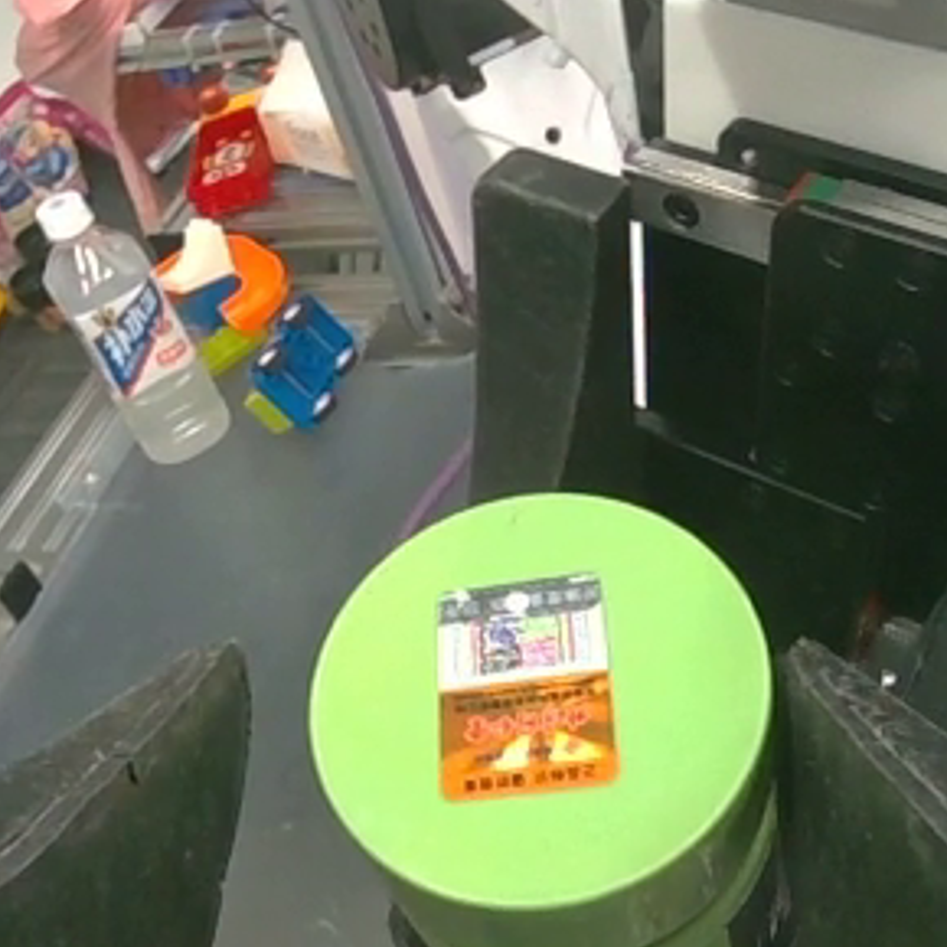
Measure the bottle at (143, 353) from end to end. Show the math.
Actual span ≈ 19.9 cm
Edge pixels: (51, 196), (202, 453)
Span in the image = sqrt((202 - 51)^2 + (453 - 196)^2) = 298 px
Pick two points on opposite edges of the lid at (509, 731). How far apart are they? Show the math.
Actual span ≈ 4.7 cm
Edge pixels: (311, 731), (765, 731)
Span in the image = 765 - 311 = 454 px
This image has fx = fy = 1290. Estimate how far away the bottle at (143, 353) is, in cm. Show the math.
Distance = focal length * actual span / span in the image = 1290 * 19.9 / 298 = 86.1 cm
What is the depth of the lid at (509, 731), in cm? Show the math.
Distance = focal length * actual span / span in the image = 1290 * 4.7 / 454 = 13.4 cm
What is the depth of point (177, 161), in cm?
148.5
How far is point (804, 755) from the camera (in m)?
0.13
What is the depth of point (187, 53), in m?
1.32
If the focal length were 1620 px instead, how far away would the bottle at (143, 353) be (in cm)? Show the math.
Distance = focal length * actual span / span in the image = 1620 * 19.9 / 298 = 108.2 cm
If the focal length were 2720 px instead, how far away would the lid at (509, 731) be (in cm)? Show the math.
Distance = focal length * actual span / span in the image = 2720 * 4.7 / 454 = 28.2 cm
